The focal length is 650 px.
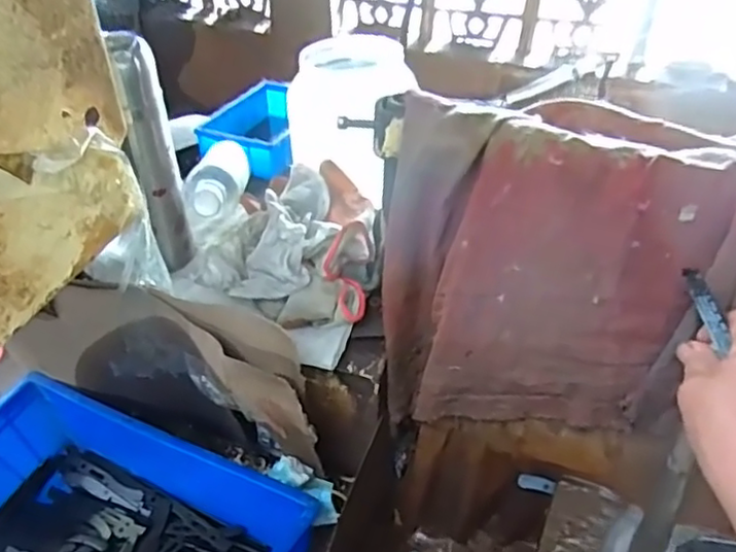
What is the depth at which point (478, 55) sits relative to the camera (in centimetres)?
253.5

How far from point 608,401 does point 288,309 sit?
294 millimetres

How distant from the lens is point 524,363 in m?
0.507

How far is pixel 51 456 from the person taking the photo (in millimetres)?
806

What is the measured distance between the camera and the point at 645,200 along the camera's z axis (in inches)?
19.77

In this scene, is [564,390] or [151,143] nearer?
[564,390]

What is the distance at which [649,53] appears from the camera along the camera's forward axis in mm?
2298

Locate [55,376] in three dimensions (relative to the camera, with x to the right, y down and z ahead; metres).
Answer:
(-0.374, 0.120, 0.744)

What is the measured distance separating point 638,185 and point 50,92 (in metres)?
0.422

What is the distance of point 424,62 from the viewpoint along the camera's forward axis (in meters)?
2.613

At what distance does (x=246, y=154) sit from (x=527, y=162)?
1.549 ft

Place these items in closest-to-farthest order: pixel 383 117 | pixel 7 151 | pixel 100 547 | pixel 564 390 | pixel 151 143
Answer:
pixel 7 151 < pixel 564 390 < pixel 383 117 < pixel 151 143 < pixel 100 547

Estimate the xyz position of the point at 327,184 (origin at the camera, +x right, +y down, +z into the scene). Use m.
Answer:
(-0.045, -0.094, 0.709)

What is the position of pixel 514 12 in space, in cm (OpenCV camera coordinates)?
(49.5, -89.7, 242.7)

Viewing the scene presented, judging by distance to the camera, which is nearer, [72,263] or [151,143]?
[72,263]

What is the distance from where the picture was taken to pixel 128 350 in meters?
0.661

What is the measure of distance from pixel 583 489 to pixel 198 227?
0.495 m

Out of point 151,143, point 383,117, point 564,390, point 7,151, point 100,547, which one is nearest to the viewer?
point 7,151

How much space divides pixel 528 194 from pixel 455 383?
6.25 inches

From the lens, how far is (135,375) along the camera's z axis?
0.699m

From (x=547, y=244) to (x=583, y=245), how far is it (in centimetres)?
2.5

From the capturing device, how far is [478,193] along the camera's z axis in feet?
1.733

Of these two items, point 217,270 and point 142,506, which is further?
point 142,506
